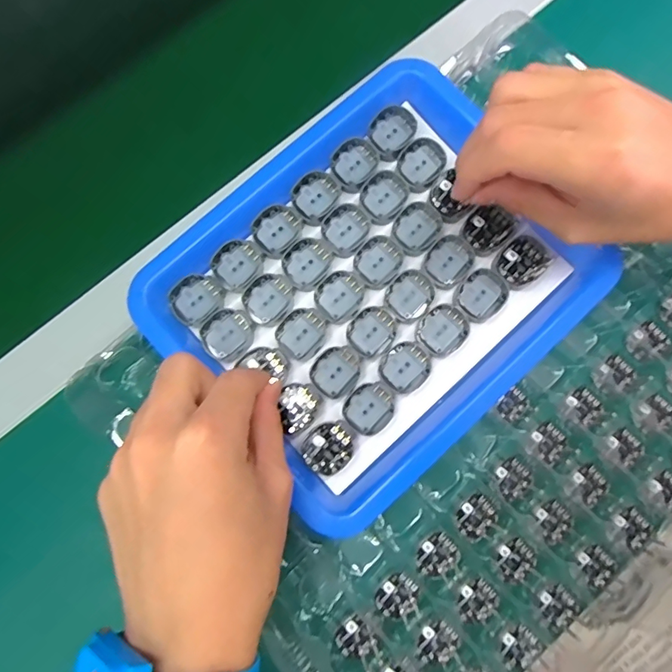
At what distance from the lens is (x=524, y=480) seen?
268mm

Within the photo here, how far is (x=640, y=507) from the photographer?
10.29 inches

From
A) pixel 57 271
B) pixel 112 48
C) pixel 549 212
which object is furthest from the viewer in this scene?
pixel 57 271

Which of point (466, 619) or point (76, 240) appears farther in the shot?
point (76, 240)

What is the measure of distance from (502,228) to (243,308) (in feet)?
0.495

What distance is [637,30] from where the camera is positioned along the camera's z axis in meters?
0.375

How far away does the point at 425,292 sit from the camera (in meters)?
0.254

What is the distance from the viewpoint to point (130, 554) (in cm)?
16.7

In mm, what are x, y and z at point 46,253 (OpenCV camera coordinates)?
(-706, -200, 1119)

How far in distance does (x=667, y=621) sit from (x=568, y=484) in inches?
4.37

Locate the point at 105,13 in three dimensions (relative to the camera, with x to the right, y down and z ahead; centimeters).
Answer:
(-47.9, -67.2, 95.6)

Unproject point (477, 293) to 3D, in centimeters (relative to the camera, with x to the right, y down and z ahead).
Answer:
(7.8, -2.3, 25.3)

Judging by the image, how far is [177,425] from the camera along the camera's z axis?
6.79 inches

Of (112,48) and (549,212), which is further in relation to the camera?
(112,48)

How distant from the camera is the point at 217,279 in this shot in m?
0.252

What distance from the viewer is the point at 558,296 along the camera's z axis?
0.263 meters

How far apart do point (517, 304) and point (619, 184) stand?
8.9 centimetres

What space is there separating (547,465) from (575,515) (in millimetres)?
31

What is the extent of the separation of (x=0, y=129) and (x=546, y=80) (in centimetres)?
125.9

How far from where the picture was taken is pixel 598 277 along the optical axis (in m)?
0.254

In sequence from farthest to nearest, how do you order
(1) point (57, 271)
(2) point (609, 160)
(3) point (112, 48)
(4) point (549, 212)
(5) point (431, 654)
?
(1) point (57, 271) → (3) point (112, 48) → (5) point (431, 654) → (4) point (549, 212) → (2) point (609, 160)

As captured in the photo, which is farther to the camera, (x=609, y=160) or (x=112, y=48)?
(x=112, y=48)

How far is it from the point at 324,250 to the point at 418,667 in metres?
0.232
